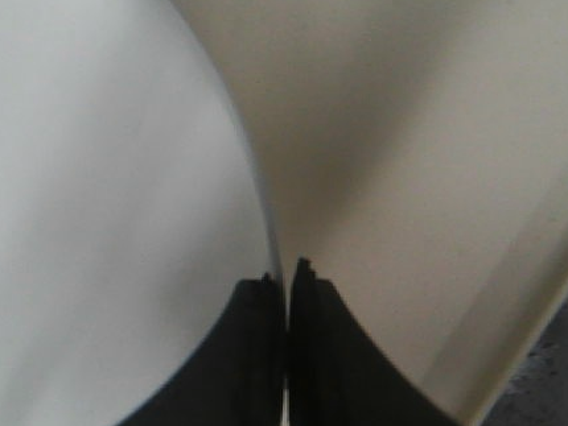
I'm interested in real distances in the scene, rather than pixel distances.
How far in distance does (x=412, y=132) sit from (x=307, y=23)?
0.168ft

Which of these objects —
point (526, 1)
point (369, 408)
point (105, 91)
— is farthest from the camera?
point (526, 1)

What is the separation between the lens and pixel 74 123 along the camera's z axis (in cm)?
15.3

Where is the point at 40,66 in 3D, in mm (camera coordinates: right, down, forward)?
(-57, -34, 150)

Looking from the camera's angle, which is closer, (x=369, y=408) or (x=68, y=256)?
(x=369, y=408)

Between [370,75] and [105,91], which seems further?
[370,75]

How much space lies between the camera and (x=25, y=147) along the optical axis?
15.6cm

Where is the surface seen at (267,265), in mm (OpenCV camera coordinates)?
(-4, 12, 145)

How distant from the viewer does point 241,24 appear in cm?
21.8

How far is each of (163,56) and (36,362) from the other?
0.08m

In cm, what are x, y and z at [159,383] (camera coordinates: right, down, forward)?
(-2.9, 3.9, 15.3)

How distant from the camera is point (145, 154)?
5.87 inches

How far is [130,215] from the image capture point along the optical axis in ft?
0.50

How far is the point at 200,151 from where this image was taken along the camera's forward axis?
145 mm

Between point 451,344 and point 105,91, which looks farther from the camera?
point 451,344

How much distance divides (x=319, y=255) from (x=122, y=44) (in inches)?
3.75

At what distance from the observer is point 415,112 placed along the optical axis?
20.6cm

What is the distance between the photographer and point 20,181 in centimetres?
15.7

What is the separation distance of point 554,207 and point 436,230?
0.04 meters

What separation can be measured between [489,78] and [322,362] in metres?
0.14

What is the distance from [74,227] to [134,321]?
0.03 meters

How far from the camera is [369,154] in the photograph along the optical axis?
0.683ft

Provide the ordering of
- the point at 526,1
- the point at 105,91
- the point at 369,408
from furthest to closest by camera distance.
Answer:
the point at 526,1 → the point at 105,91 → the point at 369,408
